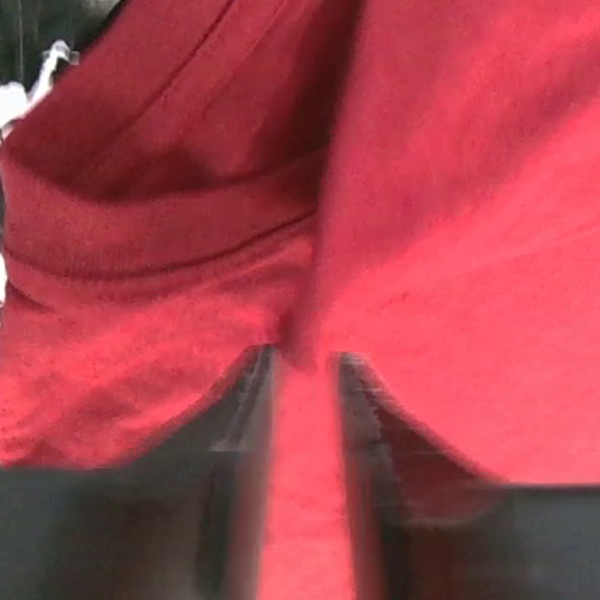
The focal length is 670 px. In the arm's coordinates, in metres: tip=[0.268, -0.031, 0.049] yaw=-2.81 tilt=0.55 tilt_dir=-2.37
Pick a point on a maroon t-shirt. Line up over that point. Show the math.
Maroon t-shirt: pixel (506, 137)
Where the gripper would land: (246, 286)
Gap right in the picture ≈ 0.075 m
Gap up in the picture ≈ 0.028 m
Picture right, in the arm's axes = (cos(yaw), sin(yaw)) = (cos(-2.81), sin(-2.81)) = (-0.946, -0.326)
Picture up, in the arm's axes = (-sin(yaw), cos(yaw)) = (0.326, -0.946)
Move = gap right × picture right + gap up × picture up = 0.075 × (-0.946, -0.326) + 0.028 × (0.326, -0.946) = (-0.062, -0.051) m
New position = tip + move = (0.268, -0.031) + (-0.062, -0.051) = (0.206, -0.082) m
Length of the move = √((-0.062)² + (-0.051)²) = 0.080 m
Lined up before moving (within 0.02 m)? 0.080 ≥ 0.02, so no
